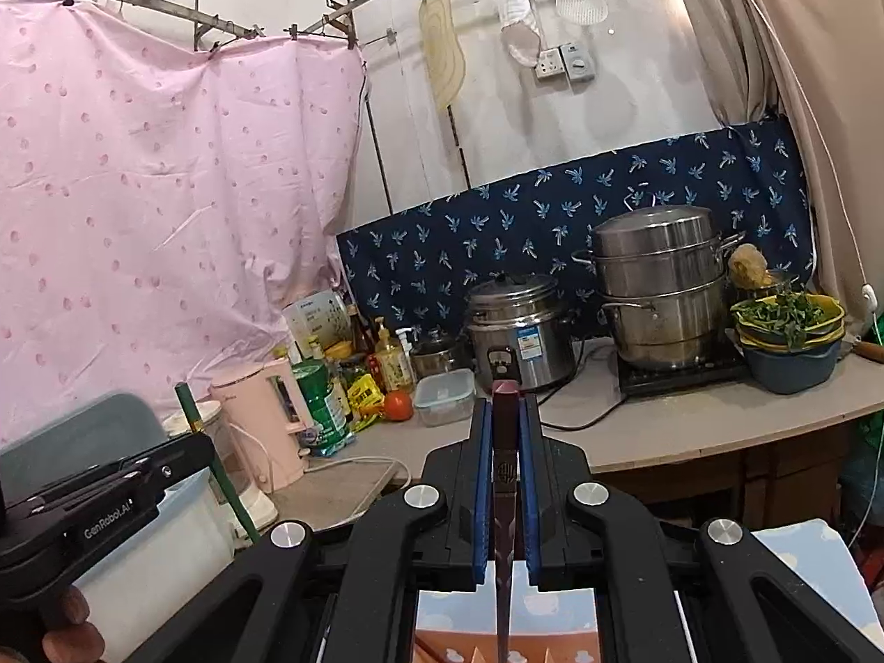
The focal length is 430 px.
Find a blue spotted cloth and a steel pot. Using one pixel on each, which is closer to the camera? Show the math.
Blue spotted cloth: pixel (412, 266), depth ≈ 133.5 cm
Steel pot: pixel (664, 331), depth ≈ 83.7 cm
Depths: 83.7 < 133.5
Closer: steel pot
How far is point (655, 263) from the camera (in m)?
0.81
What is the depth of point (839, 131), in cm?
79.5
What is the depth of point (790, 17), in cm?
74.9
